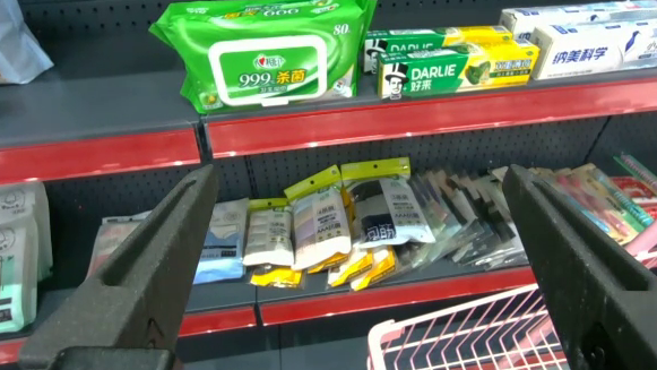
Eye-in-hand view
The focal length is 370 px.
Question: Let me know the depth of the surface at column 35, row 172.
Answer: 40.7 centimetres from the camera.

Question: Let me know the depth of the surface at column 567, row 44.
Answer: 45.3 centimetres from the camera.

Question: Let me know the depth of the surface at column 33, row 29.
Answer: 58.8 centimetres from the camera.

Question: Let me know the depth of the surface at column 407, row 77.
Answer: 42.0 centimetres from the camera.

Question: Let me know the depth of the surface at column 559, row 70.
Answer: 47.3 centimetres from the camera.

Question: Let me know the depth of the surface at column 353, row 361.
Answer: 102.5 centimetres from the camera.

